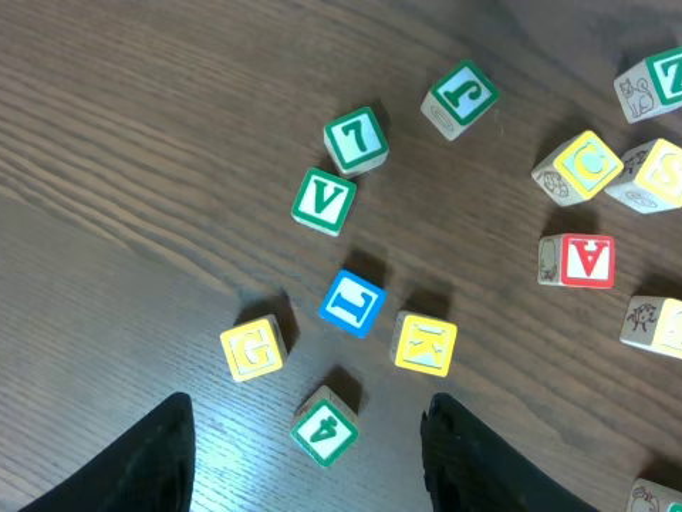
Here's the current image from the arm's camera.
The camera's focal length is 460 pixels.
gripper aperture needed for the blue block at (353, 303)?
[1] 3.0 cm
[2] 1.4 cm
[3] 2.0 cm
[4] 4.5 cm
-> [1] 3.0 cm
Find the true width of the yellow block at (252, 340).
[1] 3.2 cm
[2] 5.6 cm
[3] 1.8 cm
[4] 9.8 cm
-> [1] 3.2 cm
Distance of the blue block at (353, 303) from the lens?
[1] 17.6 cm
[2] 26.2 cm
-> [2] 26.2 cm
